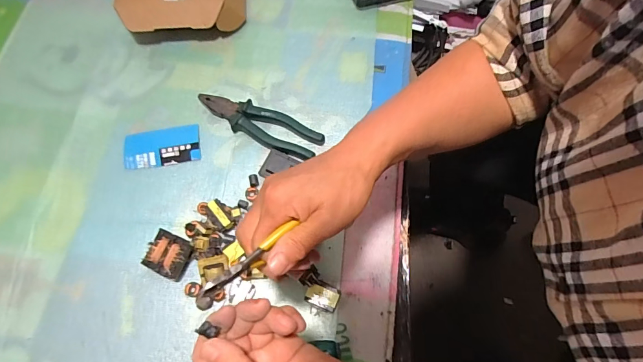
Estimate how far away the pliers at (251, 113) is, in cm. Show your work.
Opposite edges: (199, 100), (316, 154)
Actual size across the line of sight ~ 18.9 cm
Apparent size = sqrt((316 - 199)**2 + (154 - 100)**2) = 129 px
Focal length ~ 370 px
Depth = focal length * actual size / apparent size = 370 * 18.9 / 129 = 54.2 cm
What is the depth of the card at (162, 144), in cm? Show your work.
Opposite edges: (123, 153), (199, 141)
Actual size across the line of sight ~ 11.2 cm
Apparent size = sqrt((199 - 123)**2 + (153 - 141)**2) = 77 px
Depth = focal length * actual size / apparent size = 370 * 11.2 / 77 = 53.8 cm
